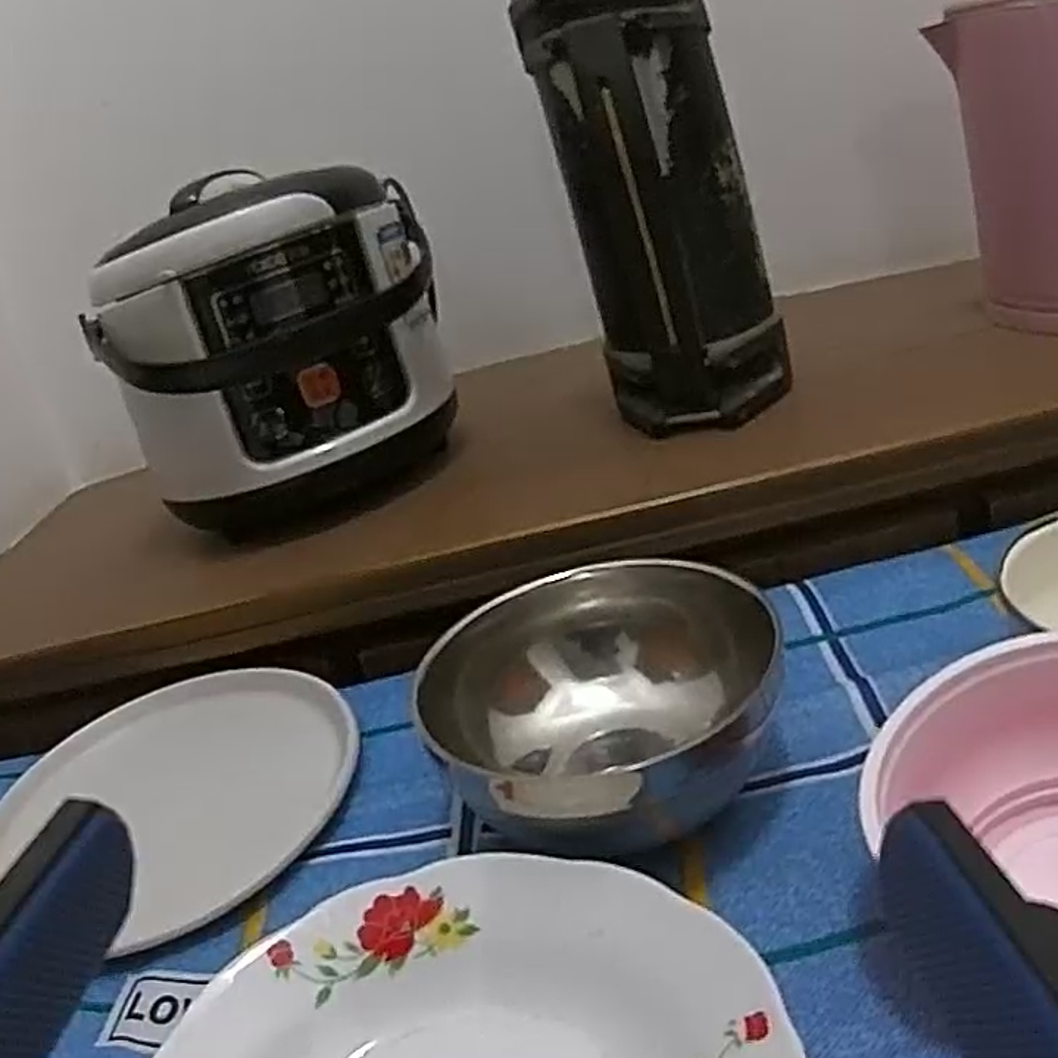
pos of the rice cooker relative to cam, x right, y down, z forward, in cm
(-13.2, -12.6, 47.7)

